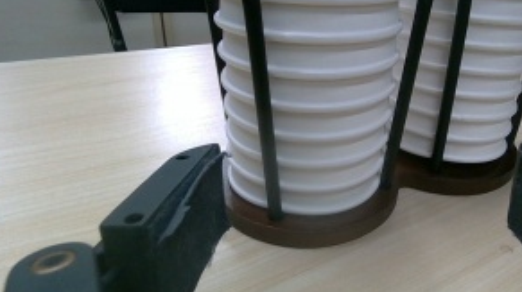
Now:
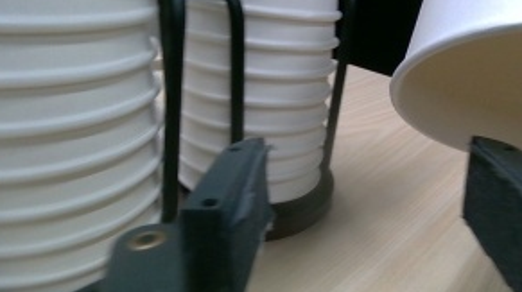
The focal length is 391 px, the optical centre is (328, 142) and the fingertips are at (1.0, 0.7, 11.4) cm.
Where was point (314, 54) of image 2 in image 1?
[521, 29]
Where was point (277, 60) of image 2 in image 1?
[491, 33]
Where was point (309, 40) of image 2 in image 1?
[519, 15]
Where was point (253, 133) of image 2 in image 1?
[461, 97]
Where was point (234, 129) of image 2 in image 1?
[445, 94]
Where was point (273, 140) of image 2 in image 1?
[477, 105]
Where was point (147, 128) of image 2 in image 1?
[389, 85]
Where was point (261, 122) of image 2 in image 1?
[469, 88]
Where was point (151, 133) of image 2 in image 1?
[390, 90]
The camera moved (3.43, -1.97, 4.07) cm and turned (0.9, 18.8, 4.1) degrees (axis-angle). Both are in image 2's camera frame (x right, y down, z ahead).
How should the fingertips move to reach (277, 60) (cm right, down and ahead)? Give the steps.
Match in image 1: (491, 33)
Lens distortion: small
With the camera's turn undone = (491, 33) rotated by (-0.9, -18.8, -4.1) degrees = (347, 41)
Shift in x = 347 - 277 = 70 px
Pixels from centre = 347 - 328 = 19 px
Depth = (focal length * move right - pixels from centre * move ahead) / shift = (391 * 3.43 - 19 * 4.07) / 70 = (1341.13 - 77.33) / 70 = 1263.8 / 70 = 18.1 cm
Right of the camera = (x - centre x) * depth / focal length = (277 - 328) * 18.1 / 391 = -2.4 cm
Down from the camera = (y - centre y) * depth / focal length = (60 - 142) * 18.1 / 391 = -3.8 cm
From the fingertips = (right, down, depth) - fingertips = (-2.4, -3.8, 18.1) - (1.0, 0.7, 11.4) = (-3.4, -4.5, 6.7) cm
Between the fingers? no
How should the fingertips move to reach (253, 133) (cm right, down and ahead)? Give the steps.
Match in image 1: (461, 97)
Lens distortion: small
With the camera's turn undone = (461, 97) rotated by (-0.9, -18.8, -4.1) degrees = (325, 101)
Shift in x = 325 - 253 = 72 px
Pixels from centre = 325 - 328 = -3 px
Depth = (focal length * move right - pixels from centre * move ahead) / shift = (391 * 3.43 - (-3) * 4.07) / 72 = (1341.13 - (-12.21)) / 72 = 1353.34 / 72 = 18.8 cm
Right of the camera = (x - centre x) * depth / focal length = (253 - 328) * 18.8 / 391 = -3.6 cm
Down from the camera = (y - centre y) * depth / focal length = (133 - 142) * 18.8 / 391 = -0.4 cm
From the fingertips = (right, down, depth) - fingertips = (-3.6, -0.4, 18.8) - (1.0, 0.7, 11.4) = (-4.6, -1.1, 7.4) cm
Between the fingers? no
